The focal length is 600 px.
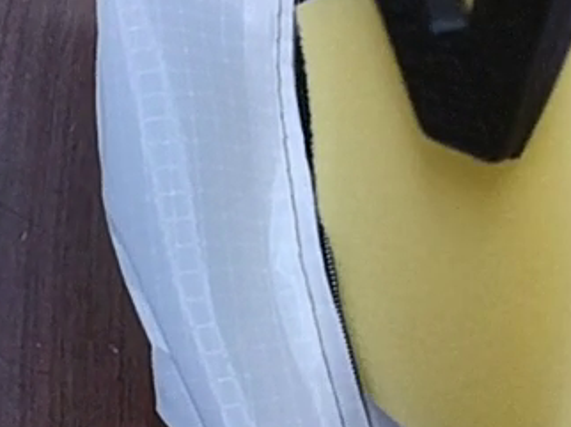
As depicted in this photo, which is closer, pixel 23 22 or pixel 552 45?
pixel 552 45

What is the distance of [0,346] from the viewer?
0.559 feet

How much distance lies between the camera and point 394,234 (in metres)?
0.10

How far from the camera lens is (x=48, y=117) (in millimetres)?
190

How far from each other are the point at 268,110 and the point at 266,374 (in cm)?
5.4

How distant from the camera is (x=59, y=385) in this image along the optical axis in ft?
0.57

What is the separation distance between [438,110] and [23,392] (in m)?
0.15

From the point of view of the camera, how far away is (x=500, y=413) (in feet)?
0.28

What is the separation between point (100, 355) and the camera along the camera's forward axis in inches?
7.09

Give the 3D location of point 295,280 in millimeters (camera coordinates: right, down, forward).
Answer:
(2, 14, 121)

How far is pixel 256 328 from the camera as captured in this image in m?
0.12

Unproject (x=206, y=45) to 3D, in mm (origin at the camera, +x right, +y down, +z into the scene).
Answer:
(-17, -36, 126)

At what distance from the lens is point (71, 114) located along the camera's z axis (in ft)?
0.63

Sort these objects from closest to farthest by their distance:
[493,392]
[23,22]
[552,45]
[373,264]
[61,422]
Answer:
[552,45], [493,392], [373,264], [61,422], [23,22]

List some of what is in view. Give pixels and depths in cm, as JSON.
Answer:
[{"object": "pouch", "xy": [203, 217], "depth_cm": 12.2}, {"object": "sponge", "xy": [513, 234], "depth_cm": 7.9}]

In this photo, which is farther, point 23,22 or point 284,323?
point 23,22

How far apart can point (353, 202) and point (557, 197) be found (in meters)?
0.05

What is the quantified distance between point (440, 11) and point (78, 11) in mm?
170
